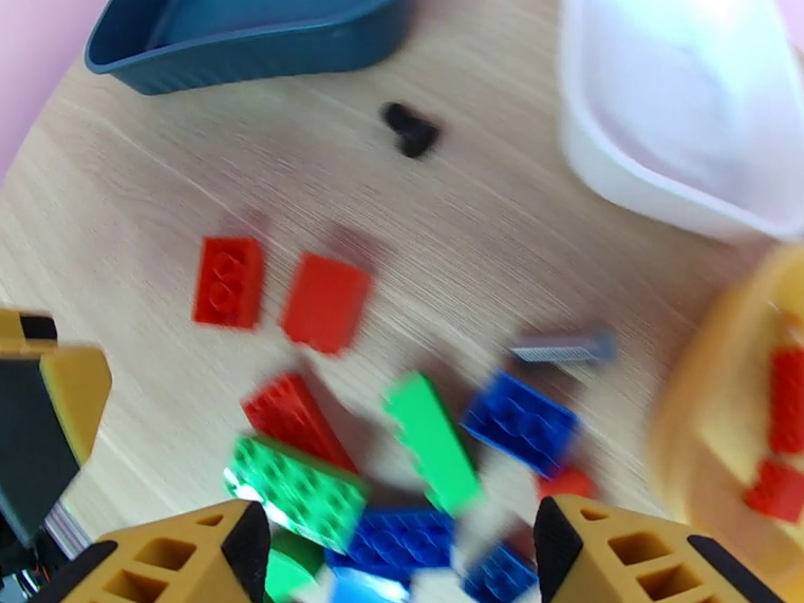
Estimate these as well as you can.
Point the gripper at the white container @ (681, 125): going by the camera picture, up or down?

Up

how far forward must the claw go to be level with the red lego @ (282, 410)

~0.106 m

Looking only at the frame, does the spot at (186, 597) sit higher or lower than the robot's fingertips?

Lower

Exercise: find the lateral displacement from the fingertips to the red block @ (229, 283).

0.089 m to the left

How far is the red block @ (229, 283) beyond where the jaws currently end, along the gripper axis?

~0.146 m

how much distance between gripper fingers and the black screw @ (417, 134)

~0.186 m

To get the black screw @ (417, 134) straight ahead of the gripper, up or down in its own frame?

Up

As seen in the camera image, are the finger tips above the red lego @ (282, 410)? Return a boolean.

False

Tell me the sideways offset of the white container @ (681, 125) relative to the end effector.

0.177 m to the right

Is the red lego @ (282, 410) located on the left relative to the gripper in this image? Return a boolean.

True

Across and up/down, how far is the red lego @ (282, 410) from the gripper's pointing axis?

0.058 m to the left, 0.059 m down

